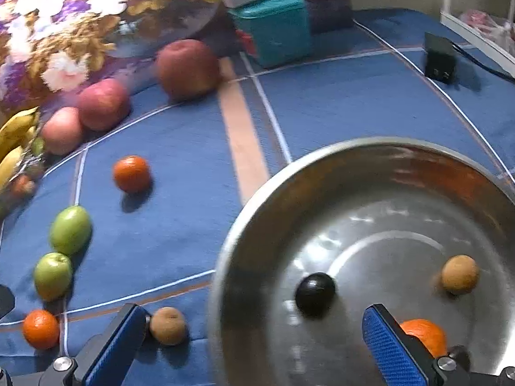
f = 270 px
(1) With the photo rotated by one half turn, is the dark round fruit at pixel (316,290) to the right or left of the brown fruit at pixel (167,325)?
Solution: Left
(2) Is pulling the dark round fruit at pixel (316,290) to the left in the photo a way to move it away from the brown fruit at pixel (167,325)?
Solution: No
